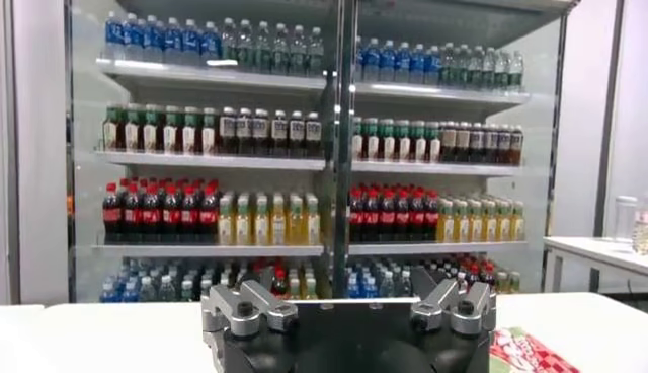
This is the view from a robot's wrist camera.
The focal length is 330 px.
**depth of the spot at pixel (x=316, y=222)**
Around 1.40 metres.

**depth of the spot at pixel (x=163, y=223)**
Around 1.30 metres.

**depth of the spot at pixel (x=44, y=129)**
Around 1.76 metres.

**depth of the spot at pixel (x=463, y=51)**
Around 1.57 metres.

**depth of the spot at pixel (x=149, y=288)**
Around 1.28 metres.

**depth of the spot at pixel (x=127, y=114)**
Around 1.28 metres.

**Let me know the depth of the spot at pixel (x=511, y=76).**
Around 1.59 metres.

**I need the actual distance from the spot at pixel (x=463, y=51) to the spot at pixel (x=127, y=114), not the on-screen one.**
Around 1.50 metres.

